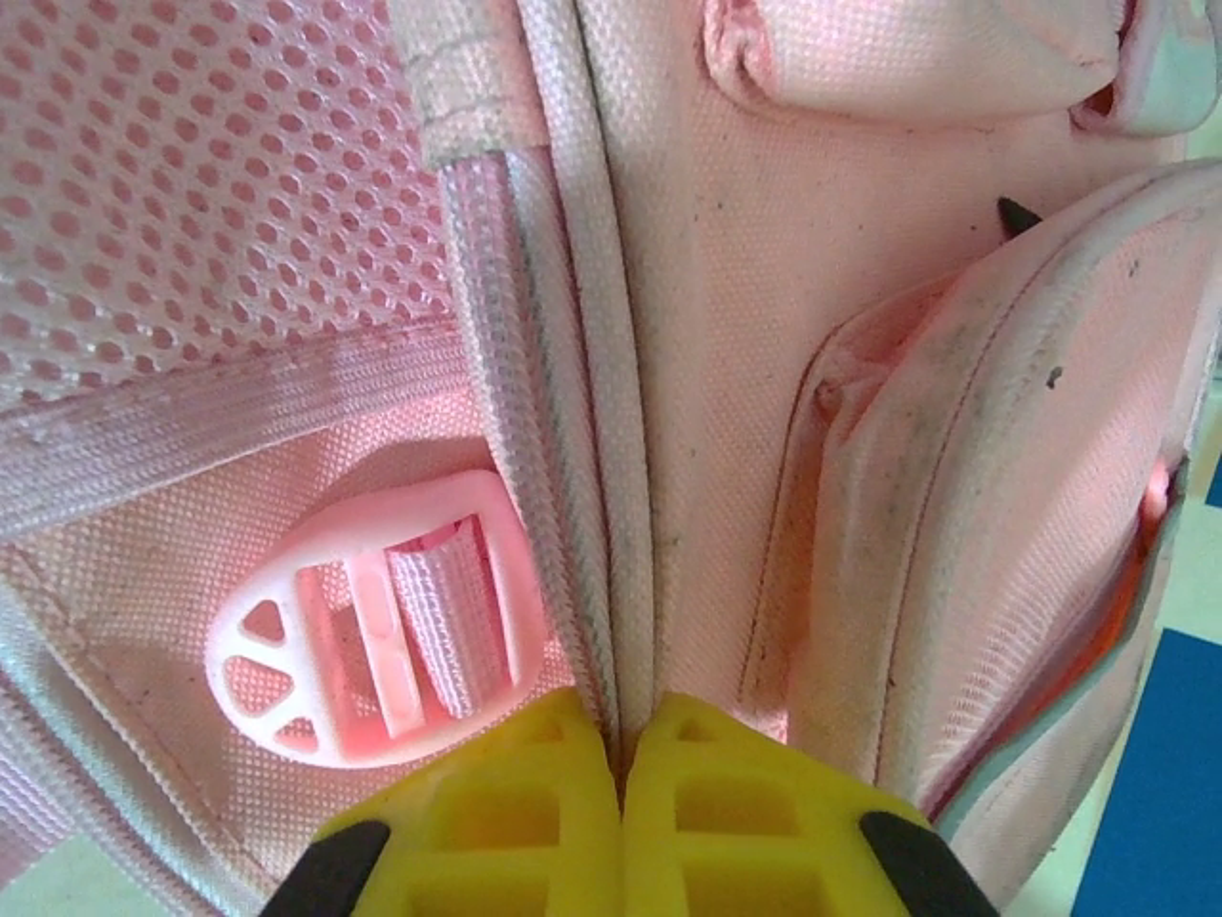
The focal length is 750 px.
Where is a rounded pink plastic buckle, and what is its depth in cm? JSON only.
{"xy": [316, 725], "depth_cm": 10.2}
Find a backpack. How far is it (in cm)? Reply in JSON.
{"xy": [669, 342], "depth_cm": 8.5}
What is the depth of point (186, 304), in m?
0.09
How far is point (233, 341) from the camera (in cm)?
9.0
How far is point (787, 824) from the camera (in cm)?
6.7
